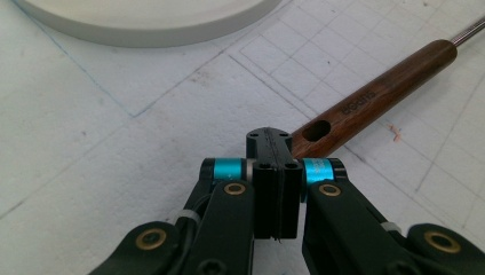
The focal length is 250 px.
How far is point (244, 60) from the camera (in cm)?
14.3
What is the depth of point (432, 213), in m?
0.114
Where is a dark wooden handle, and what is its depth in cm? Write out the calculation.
Position in the image: (332, 128)
Edges: (365, 86), (382, 113)
Size in the image = √((382 − 365)² + (113 − 86)²) = 32 px
True size ≈ 1.6 cm
Distance = focal length × true size ÷ size in the image = 250 × 1.6 ÷ 32 = 12.5 cm
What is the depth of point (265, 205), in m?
0.077
